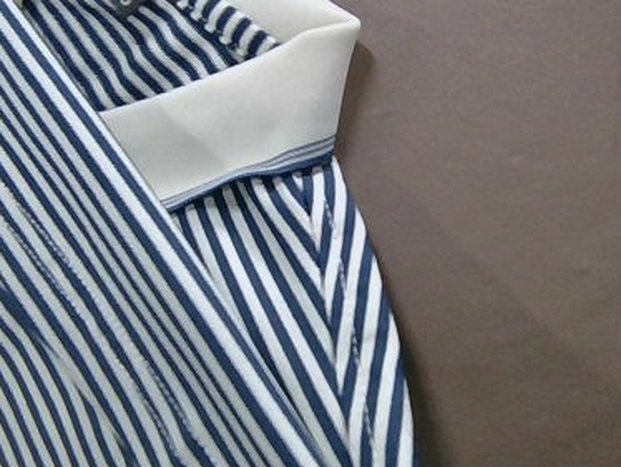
How far away does the surface at [523, 50] sit from the point where this was shot? Reply in plain English.
That's 215 mm.
Tell me the distance from the viewpoint to the surface at [141, 42]. Reply in plain English.
It's 249 mm away.
What's the z-distance of the surface at [457, 398] from the camera? Reply in plain English.
I'd say 203 mm.
